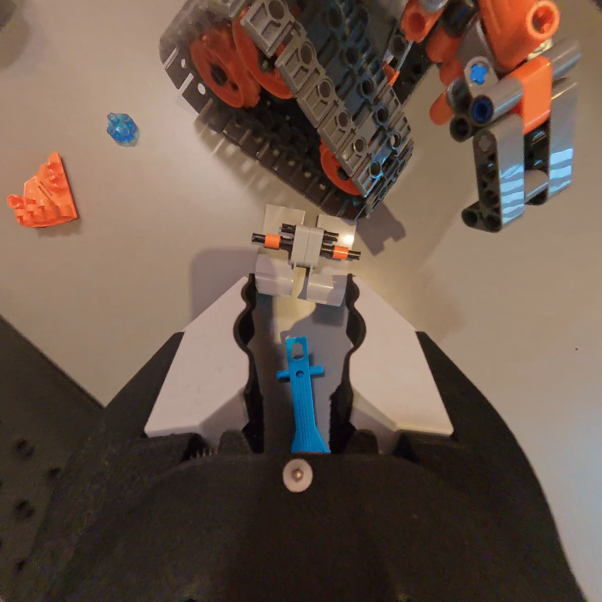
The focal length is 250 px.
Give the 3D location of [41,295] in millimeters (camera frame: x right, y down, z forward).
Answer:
(-153, -3, 149)

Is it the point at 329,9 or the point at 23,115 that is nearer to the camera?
the point at 329,9

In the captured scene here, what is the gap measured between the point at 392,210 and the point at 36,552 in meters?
0.185

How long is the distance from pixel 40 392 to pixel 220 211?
0.458 ft

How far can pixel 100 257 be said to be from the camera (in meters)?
0.151

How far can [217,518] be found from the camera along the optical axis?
1.72 inches

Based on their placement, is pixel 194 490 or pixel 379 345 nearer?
pixel 194 490

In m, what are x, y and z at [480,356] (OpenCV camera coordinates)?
(0.116, 0.036, 0.163)

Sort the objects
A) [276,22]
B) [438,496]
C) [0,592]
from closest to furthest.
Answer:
[438,496] < [276,22] < [0,592]

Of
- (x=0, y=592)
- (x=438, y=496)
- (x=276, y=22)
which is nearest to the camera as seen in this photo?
(x=438, y=496)

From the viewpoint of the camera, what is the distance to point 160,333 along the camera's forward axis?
153 mm

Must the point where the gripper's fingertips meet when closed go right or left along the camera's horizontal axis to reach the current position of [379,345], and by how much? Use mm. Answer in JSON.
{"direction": "right", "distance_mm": 26}

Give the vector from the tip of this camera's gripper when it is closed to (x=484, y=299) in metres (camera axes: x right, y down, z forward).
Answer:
(0.118, 0.014, 0.010)

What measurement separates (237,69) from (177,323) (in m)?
0.135

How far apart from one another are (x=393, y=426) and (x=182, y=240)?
0.148 metres

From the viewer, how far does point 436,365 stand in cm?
7.8

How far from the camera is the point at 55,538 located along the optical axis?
44 millimetres

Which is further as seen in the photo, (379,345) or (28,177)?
(28,177)

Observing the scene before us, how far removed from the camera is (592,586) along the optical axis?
0.551 ft

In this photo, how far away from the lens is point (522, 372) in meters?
0.164

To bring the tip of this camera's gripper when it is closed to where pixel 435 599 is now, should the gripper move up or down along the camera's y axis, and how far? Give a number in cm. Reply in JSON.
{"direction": "down", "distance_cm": 5.8}

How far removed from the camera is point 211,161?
0.504ft

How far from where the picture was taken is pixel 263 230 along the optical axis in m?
0.155

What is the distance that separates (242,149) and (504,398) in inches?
9.02

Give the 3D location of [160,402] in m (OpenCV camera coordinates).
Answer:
(-0.037, 0.027, 0.067)

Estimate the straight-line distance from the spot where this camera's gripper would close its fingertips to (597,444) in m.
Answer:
0.225

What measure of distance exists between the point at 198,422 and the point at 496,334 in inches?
7.19
